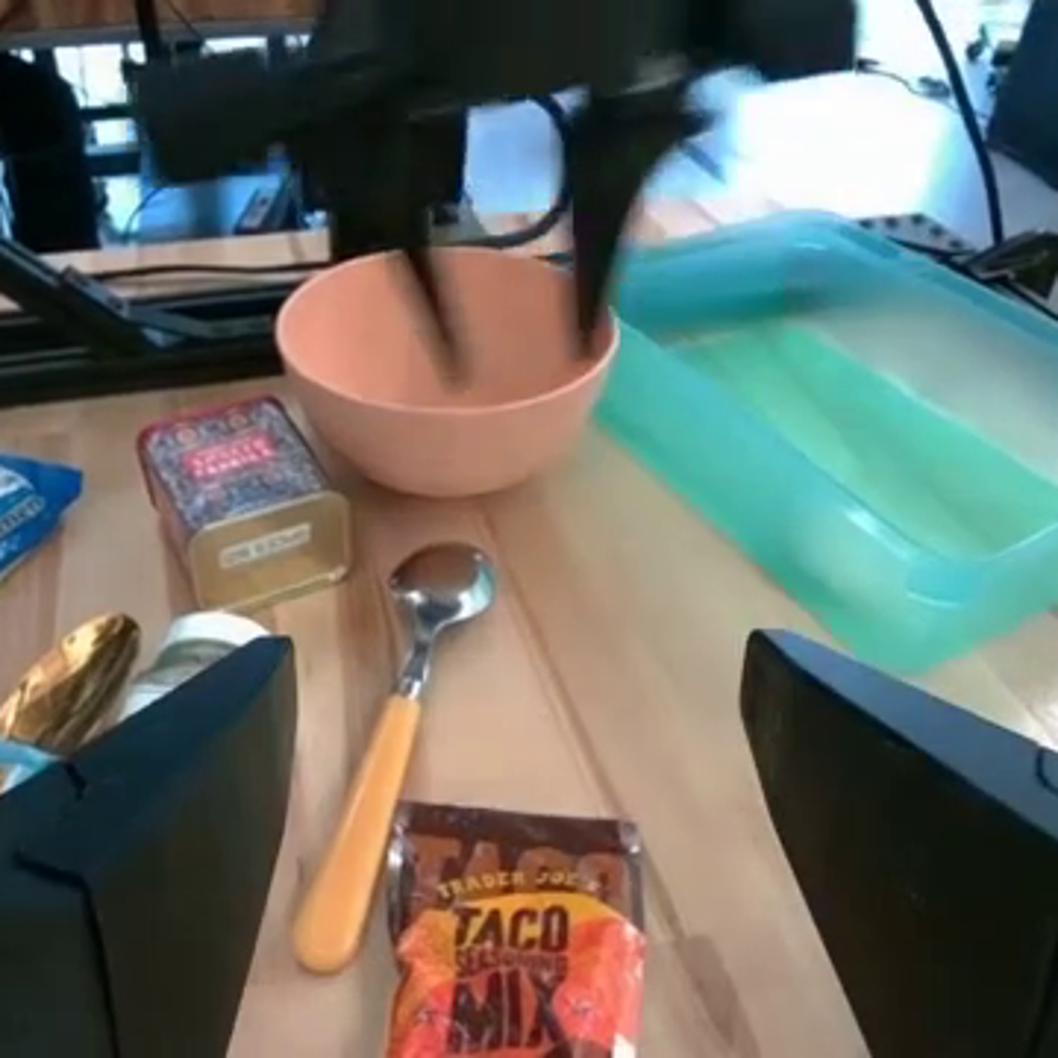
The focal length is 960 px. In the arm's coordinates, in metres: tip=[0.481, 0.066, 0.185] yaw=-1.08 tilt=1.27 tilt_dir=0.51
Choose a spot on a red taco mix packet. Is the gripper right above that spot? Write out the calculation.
Red taco mix packet: at (518, 924)
Where the gripper would land: below the image
Error right in the image: about 0.000 m
Error up in the image: about 0.072 m
Image right, in the arm's axes = (cos(yaw), sin(yaw)) = (cos(-1.08), sin(-1.08)) = (0.471, -0.882)
Image up, in the arm's axes = (-sin(yaw), cos(yaw)) = (0.882, 0.471)
Move = error right * image right + error up * image up = 0.000 * (0.471, -0.882) + 0.072 * (0.882, 0.471) = (0.064, 0.034) m
New position = tip + move = (0.481, 0.066) + (0.064, 0.034) = (0.545, 0.100) m
Length of the move = sqrt(0.064^2 + 0.034^2) = 0.072 m
Lined up (within 0.02 m)? 0.072 >= 0.02, so no
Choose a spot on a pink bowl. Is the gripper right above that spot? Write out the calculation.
Pink bowl: at (439, 439)
Where the gripper would land: below the image
Error right in the image: about -0.023 m
Error up in the image: about 0.246 m
Image right, in the arm's axes = (cos(yaw), sin(yaw)) = (cos(-1.08), sin(-1.08)) = (0.471, -0.882)
Image up, in the arm's axes = (-sin(yaw), cos(yaw)) = (0.882, 0.471)
Move = error right * image right + error up * image up = -0.023 * (0.471, -0.882) + 0.246 * (0.882, 0.471) = (0.206, 0.136) m
New position = tip + move = (0.481, 0.066) + (0.206, 0.136) = (0.687, 0.202) m
Length of the move = sqrt(0.206^2 + 0.136^2) = 0.247 m
Lined up (within 0.02 m)? 0.247 >= 0.02, so no
